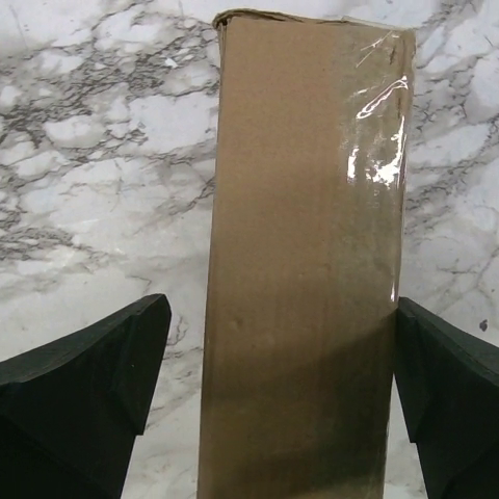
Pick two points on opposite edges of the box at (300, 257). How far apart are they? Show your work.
True size ~ 5.9 cm
Edges: (210, 254), (400, 261)
Size in the image = sqrt((400 - 210)**2 + (261 - 254)**2) = 190 px
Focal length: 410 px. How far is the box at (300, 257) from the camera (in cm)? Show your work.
Distance from the camera = focal length * true size / size in the image = 410 * 5.9 / 190 = 12.7 cm
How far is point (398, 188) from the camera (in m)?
0.13
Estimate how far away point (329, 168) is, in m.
0.13
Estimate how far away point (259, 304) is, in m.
0.12
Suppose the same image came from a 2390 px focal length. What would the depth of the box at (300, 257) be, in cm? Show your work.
Distance from the camera = focal length * true size / size in the image = 2390 * 5.9 / 190 = 74.2 cm
